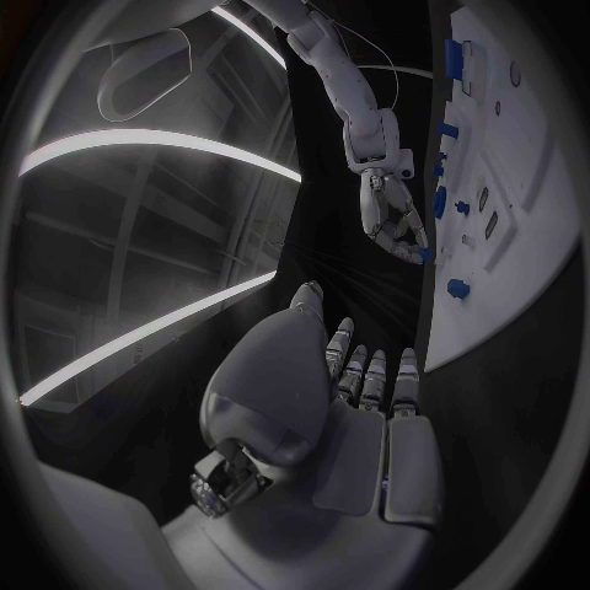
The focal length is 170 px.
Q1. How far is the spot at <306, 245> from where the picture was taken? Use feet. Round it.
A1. The camera is 4 ft from the spot at <306, 245>.

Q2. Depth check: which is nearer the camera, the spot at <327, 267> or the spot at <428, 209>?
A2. Pretty sure it's the spot at <428, 209>.

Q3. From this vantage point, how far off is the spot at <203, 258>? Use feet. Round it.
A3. Its depth is about 7 ft.

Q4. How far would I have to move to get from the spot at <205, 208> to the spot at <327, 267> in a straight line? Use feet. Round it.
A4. About 6 ft, straight-line.

